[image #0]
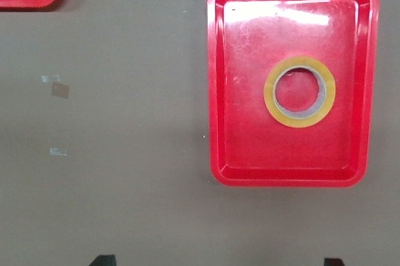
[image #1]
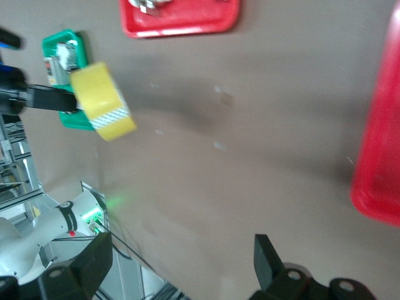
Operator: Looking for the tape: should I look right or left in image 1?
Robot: Left.
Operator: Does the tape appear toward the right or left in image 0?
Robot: Right.
